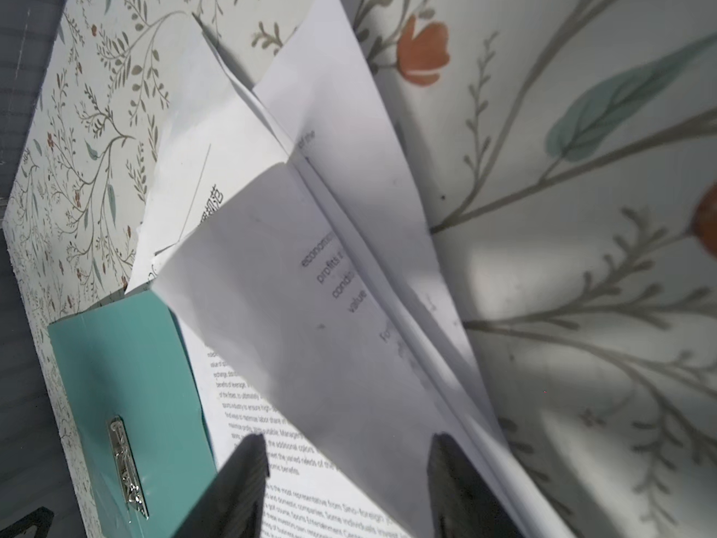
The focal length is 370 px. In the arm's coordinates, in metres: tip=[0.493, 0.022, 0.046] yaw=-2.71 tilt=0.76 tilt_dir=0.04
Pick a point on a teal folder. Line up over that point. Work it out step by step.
Teal folder: at (117, 344)
Going straight down, the gripper lands at: (404, 402)
Error right in the picture ~ -0.298 m
Error up in the picture ~ -0.078 m (measured parallel to the ground, though from here the point appears above the landing spot)
Picture right, in the arm's axes = (cos(yaw), sin(yaw)) = (cos(-2.71), sin(-2.71)) = (-0.908, -0.418)
Picture up, in the arm's axes = (-sin(yaw), cos(yaw)) = (0.418, -0.908)
Move = error right * picture right + error up * picture up = -0.298 * (-0.908, -0.418) + (-0.078) * (0.418, -0.908) = (0.238, 0.195) m
Target = tip + move = (0.493, 0.022) + (0.238, 0.195) = (0.731, 0.217) m
Length of the move = sqrt(0.238**2 + 0.195**2) = 0.308 m
Lined up before moving (within 0.02 m)? 0.308 >= 0.02, so no
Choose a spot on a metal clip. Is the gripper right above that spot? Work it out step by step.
Metal clip: at (117, 431)
Going straight down, the gripper lands at: (404, 402)
Error right in the picture ~ -0.340 m
Error up in the picture ~ -0.181 m
Picture right, in the arm's axes = (cos(yaw), sin(yaw)) = (cos(-2.71), sin(-2.71)) = (-0.908, -0.418)
Picture up, in the arm's axes = (-sin(yaw), cos(yaw)) = (0.418, -0.908)
Move = error right * picture right + error up * picture up = -0.340 * (-0.908, -0.418) + (-0.181) * (0.418, -0.908) = (0.233, 0.306) m
Target = tip + move = (0.493, 0.022) + (0.233, 0.306) = (0.726, 0.328) m
Length of the move = sqrt(0.233**2 + 0.306**2) = 0.385 m
Lined up (within 0.02 m)? 0.385 >= 0.02, so no
